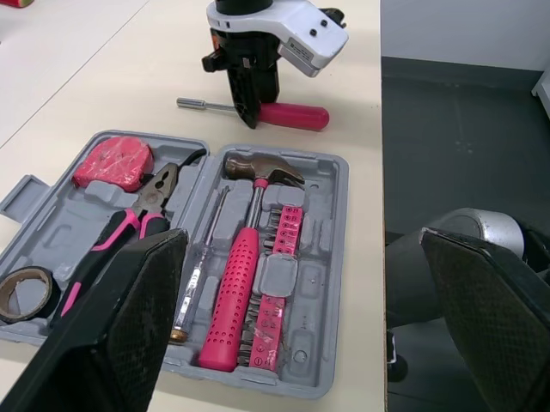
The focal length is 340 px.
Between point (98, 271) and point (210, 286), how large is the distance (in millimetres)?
84

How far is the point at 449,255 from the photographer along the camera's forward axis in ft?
0.287

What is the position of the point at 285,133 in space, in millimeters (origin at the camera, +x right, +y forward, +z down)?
(8, 350, -75)

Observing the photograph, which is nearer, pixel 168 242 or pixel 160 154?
pixel 168 242

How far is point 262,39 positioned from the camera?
26.8 centimetres

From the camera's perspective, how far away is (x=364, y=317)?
23.2cm

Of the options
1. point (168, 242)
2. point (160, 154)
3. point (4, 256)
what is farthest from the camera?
point (160, 154)

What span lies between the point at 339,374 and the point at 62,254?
221 millimetres

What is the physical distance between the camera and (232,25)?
26.1 centimetres

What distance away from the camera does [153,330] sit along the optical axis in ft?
0.235

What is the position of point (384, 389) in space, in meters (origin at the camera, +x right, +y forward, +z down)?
(0.066, 0.207, 0.114)

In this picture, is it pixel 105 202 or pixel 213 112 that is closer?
pixel 105 202

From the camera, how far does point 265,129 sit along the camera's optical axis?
354 millimetres

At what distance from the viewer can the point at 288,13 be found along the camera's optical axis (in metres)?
0.254

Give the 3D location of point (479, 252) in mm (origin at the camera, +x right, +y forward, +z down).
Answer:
(46, 76, 11)

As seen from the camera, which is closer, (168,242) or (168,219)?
(168,242)

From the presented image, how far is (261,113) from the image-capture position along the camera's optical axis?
0.353 meters

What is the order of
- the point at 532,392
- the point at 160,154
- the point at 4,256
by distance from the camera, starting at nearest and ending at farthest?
1. the point at 532,392
2. the point at 4,256
3. the point at 160,154

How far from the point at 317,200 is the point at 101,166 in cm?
19.3

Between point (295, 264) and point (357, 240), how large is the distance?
61 millimetres

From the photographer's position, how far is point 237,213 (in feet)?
0.886

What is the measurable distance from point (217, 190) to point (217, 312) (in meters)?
0.105

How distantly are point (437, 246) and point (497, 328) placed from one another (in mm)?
28
